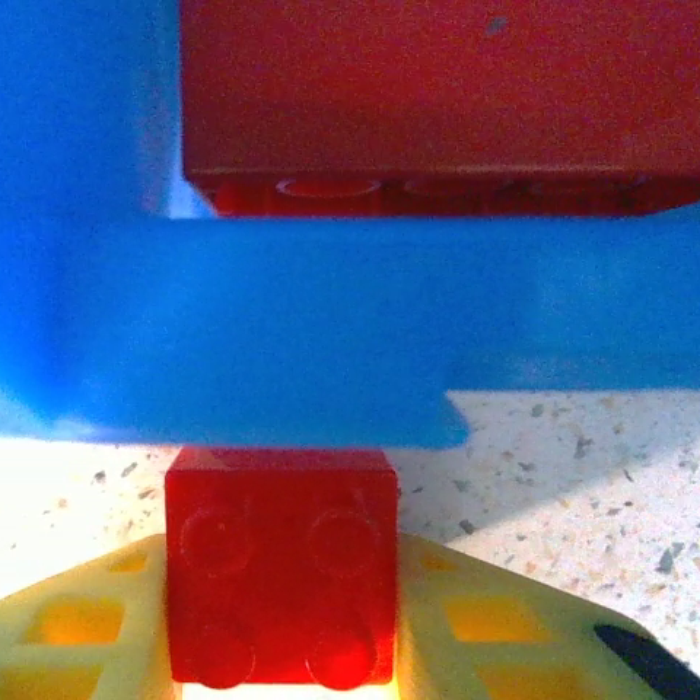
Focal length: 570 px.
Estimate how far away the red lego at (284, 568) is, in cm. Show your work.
True size ≈ 3.0 cm
Opposite edges: (168, 567), (396, 570)
Size in the image = √((396 − 168)² + (570 − 567)²) = 228 px
Depth = focal length × true size ÷ size in the image = 570 × 3.0 ÷ 228 = 7.5 cm
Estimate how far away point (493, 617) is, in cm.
7.0
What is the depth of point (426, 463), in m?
0.095
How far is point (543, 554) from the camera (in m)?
0.097
